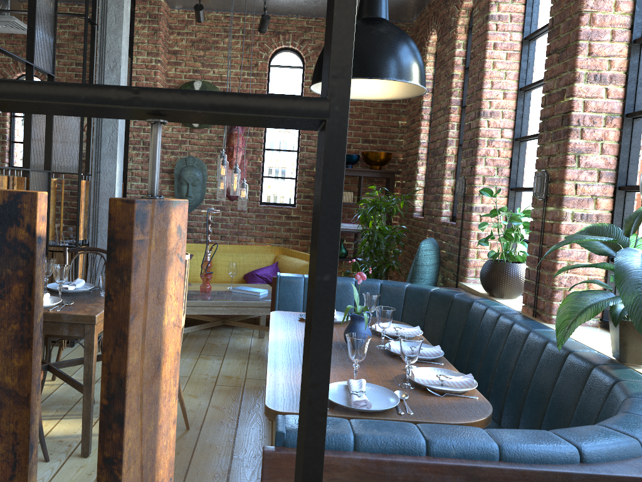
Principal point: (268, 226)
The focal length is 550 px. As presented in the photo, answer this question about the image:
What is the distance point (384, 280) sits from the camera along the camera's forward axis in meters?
3.75

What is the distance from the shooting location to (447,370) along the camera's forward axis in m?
2.30

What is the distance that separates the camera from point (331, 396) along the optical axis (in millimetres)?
1964

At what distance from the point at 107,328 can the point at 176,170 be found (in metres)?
5.98

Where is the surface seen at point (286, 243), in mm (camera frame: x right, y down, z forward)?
(200, 186, 6240)

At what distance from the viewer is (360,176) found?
596 centimetres

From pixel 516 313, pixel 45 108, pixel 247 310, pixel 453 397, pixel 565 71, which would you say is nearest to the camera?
pixel 45 108

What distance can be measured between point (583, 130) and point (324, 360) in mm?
2823

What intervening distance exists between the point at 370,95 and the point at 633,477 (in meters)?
1.96

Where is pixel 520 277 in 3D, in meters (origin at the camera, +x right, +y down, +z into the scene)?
(1.50, 0.30, 3.28)

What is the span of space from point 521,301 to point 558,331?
1.35m

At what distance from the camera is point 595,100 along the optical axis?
8.62 ft

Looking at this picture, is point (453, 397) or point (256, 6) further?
point (256, 6)

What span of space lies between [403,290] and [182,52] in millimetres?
3894

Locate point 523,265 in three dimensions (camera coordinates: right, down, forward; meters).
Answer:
(1.54, 0.23, 3.33)

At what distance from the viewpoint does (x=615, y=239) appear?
2.07 meters

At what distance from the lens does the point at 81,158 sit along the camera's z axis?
4460 millimetres

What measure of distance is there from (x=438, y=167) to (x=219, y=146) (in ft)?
8.25

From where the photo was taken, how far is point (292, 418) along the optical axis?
1.38 metres

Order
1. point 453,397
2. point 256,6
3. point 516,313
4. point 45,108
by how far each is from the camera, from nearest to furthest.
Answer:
point 45,108 < point 453,397 < point 516,313 < point 256,6

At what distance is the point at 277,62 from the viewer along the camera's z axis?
624 centimetres

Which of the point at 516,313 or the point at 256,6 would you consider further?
the point at 256,6
